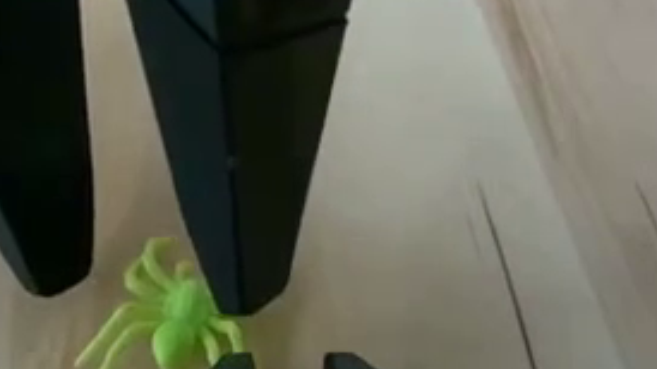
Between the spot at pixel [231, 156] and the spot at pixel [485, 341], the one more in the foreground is the spot at pixel [231, 156].
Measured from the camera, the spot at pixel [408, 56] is 15.1 centimetres away.
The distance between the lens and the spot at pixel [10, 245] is 11.1 centimetres.
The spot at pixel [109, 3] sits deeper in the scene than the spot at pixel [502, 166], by 3.5 centimetres.
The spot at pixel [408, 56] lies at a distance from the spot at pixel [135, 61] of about 5.4 centimetres.
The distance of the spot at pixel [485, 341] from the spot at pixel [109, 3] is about 10.9 centimetres.
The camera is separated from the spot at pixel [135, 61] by 15.7 centimetres.
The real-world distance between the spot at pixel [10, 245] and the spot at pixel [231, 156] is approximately 4.6 centimetres.
